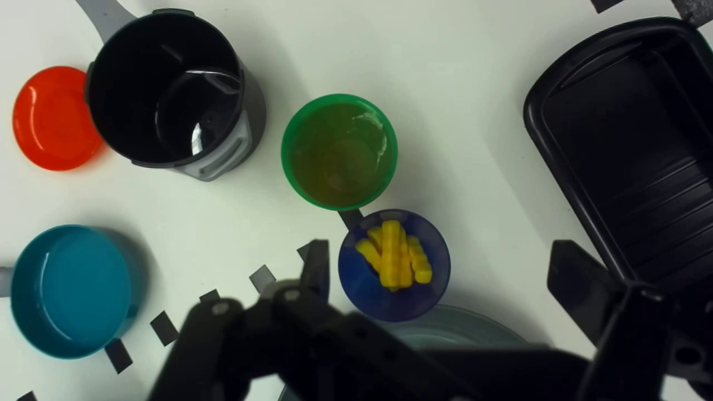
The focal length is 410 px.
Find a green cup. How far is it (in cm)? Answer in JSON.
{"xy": [340, 150], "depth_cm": 35.1}
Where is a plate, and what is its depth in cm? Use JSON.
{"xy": [463, 328], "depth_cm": 31.8}
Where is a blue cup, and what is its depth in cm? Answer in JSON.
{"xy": [385, 303], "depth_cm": 30.2}
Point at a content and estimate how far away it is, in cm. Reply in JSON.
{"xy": [391, 253], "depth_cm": 30.7}
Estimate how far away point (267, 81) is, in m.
0.369
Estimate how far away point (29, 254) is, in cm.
37.4
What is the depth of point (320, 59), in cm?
36.5
